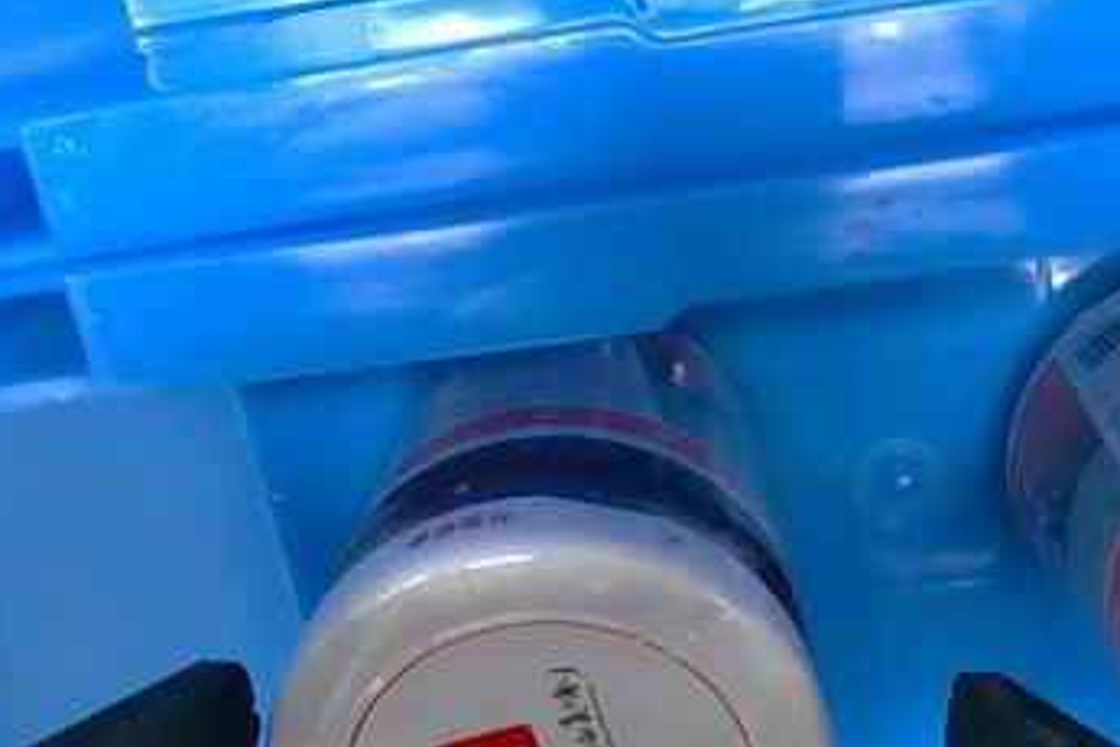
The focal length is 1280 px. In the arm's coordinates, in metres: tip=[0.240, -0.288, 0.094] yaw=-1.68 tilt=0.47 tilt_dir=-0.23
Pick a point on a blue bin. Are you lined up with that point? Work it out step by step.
Blue bin: pixel (95, 118)
Going straight down, the gripper lands at: (591, 697)
Offset right in the image ≈ -0.037 m
Offset up in the image ≈ 0.067 m
Image right, in the arm's axes = (cos(yaw), sin(yaw)) = (cos(-1.68), sin(-1.68)) = (-0.109, -0.994)
Image up, in the arm's axes = (-sin(yaw), cos(yaw)) = (0.994, -0.109)
Move = offset right * image right + offset up * image up = -0.037 * (-0.109, -0.994) + 0.067 * (0.994, -0.109) = (0.071, 0.029) m
Goal = tip + move = (0.240, -0.288) + (0.071, 0.029) = (0.311, -0.259) m
Length of the move = sqrt(0.071^2 + 0.029^2) = 0.077 m
Lined up (within 0.02 m)? 0.077 >= 0.02, so no
